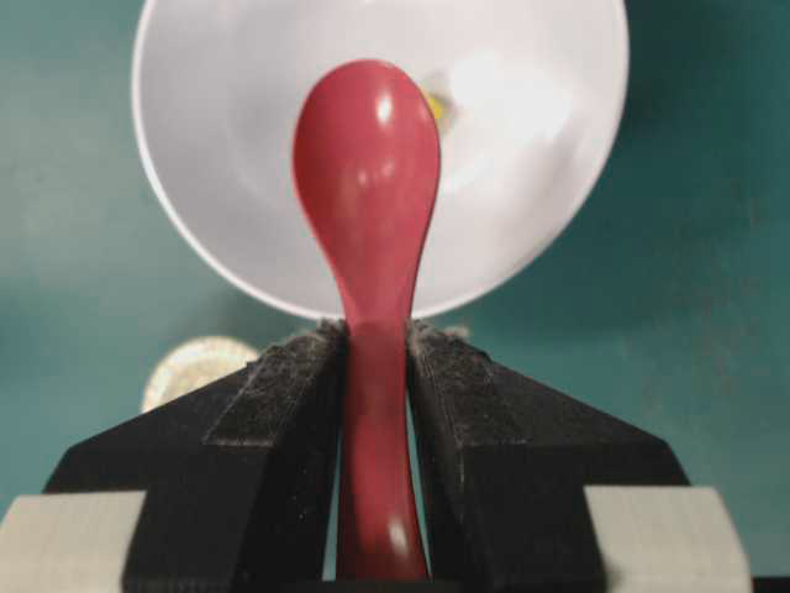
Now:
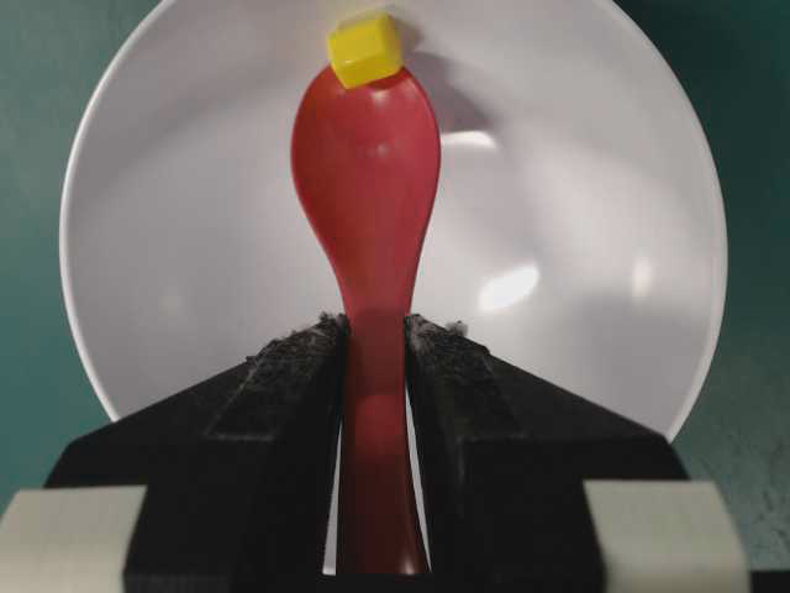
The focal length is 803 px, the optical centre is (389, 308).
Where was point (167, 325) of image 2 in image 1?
[205, 117]
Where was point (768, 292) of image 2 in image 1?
[714, 148]
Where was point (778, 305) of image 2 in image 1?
[723, 160]
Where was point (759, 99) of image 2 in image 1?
out of view
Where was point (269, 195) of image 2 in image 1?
[297, 40]
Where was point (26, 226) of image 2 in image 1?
[106, 91]
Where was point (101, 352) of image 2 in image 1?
[151, 119]
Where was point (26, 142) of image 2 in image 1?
[115, 24]
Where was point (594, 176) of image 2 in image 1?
[556, 20]
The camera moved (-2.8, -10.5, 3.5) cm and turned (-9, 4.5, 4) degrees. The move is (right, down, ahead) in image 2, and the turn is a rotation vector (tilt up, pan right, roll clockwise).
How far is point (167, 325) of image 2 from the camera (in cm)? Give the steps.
Match in image 1: (205, 117)
Lens distortion: small
Without the rotation = (205, 117) rotated by (9, -4.5, -4) degrees = (107, -12)
Parallax in y = -12 - 325 = -337 px
Pixels from centre = -12 - 308 = -320 px
Depth = (focal length · move down - pixels from centre · move ahead) / parallax = (803 · (-10.5) - (-320) · 3.5) / (-337) = (-8431.5 - (-1120)) / (-337) = -7311.5 / (-337) = 21.7 cm
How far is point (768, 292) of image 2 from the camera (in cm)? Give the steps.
Match in image 1: (714, 148)
Lens distortion: small
Without the rotation = (714, 148) rotated by (9, -4.5, -4) degrees = (639, -3)
Parallax in y = -3 - 292 = -295 px
Pixels from centre = -3 - 308 = -311 px
Depth = (focal length · move down - pixels from centre · move ahead) / parallax = (803 · (-10.5) - (-311) · 3.5) / (-295) = (-8431.5 - (-1088.5)) / (-295) = -7343 / (-295) = 24.9 cm
